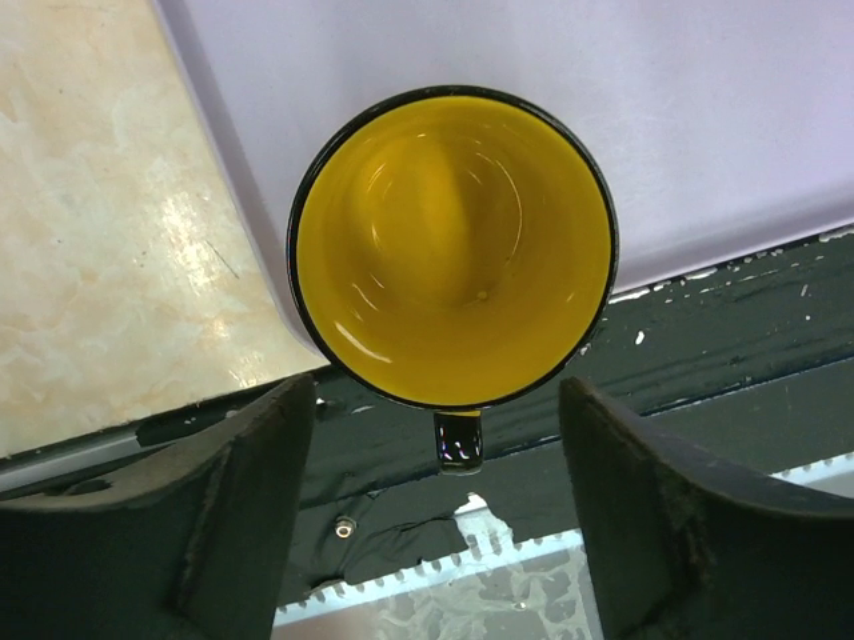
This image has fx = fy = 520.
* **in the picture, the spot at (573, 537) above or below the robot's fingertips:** Below.
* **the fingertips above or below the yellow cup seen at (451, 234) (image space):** Below.
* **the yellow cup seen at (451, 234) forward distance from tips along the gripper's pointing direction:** 0.081 m.
